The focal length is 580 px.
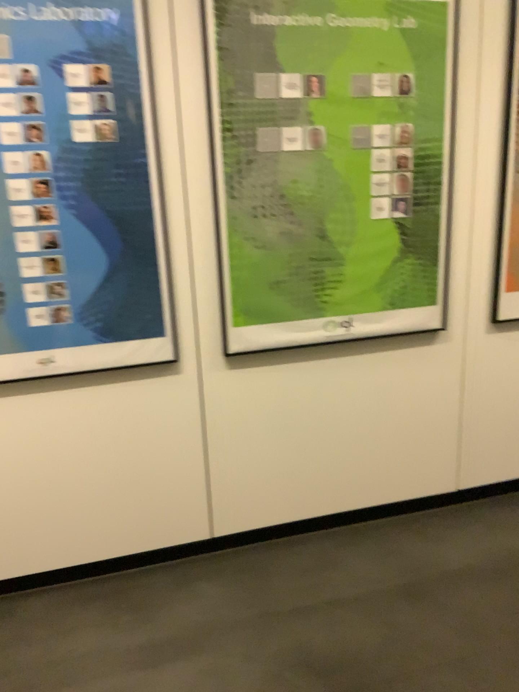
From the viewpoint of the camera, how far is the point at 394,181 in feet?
7.06

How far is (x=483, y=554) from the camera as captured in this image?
2.29 metres

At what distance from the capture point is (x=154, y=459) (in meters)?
2.20

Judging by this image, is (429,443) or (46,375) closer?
(46,375)

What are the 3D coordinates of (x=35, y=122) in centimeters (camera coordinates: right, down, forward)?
(-69, -67, 179)

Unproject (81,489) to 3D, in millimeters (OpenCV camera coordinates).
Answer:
(-660, 562, 2154)

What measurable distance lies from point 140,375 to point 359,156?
1124mm

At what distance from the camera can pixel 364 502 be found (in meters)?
2.53

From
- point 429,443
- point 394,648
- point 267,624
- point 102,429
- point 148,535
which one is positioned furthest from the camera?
point 429,443

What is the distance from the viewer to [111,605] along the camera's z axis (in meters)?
2.09

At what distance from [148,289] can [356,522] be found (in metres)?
1.36

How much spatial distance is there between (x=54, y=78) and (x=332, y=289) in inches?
46.2

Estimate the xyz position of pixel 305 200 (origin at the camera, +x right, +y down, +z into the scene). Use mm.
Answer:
(170, -498, 2082)

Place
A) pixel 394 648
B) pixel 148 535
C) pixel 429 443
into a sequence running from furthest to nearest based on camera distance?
pixel 429 443
pixel 148 535
pixel 394 648

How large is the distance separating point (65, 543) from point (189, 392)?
0.75 metres

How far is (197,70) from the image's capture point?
189 cm

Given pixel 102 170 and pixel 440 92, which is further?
pixel 440 92

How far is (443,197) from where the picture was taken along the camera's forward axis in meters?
2.24

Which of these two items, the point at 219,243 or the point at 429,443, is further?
the point at 429,443

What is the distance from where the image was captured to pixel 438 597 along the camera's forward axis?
206cm

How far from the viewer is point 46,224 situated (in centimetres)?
187

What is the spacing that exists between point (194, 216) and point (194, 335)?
429 mm

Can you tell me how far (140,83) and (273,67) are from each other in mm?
446
